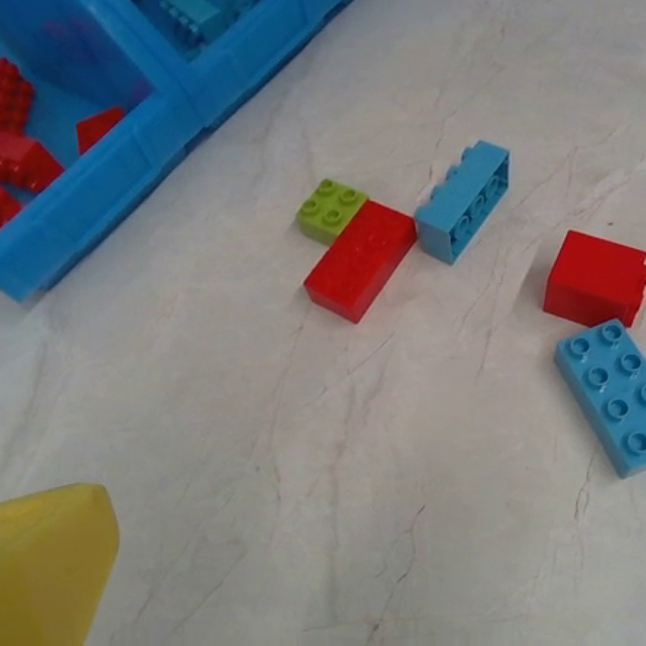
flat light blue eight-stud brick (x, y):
(623,397)
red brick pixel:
(359,260)
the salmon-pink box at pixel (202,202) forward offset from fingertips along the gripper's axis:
not in the image
